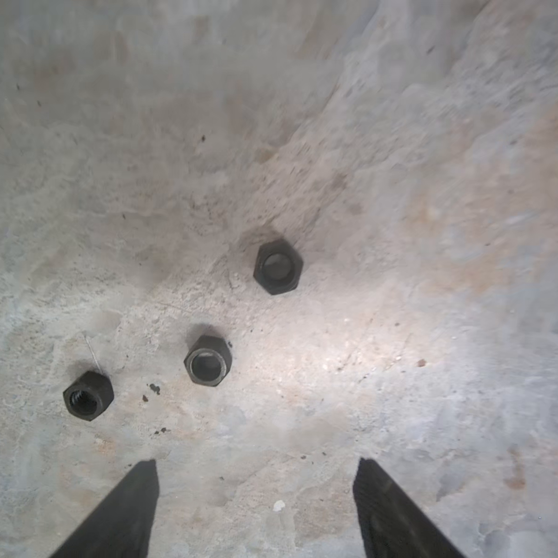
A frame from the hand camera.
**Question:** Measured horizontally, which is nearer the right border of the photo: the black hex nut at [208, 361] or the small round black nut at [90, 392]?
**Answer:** the black hex nut

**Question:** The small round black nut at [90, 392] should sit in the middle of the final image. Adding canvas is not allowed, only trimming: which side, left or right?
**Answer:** right

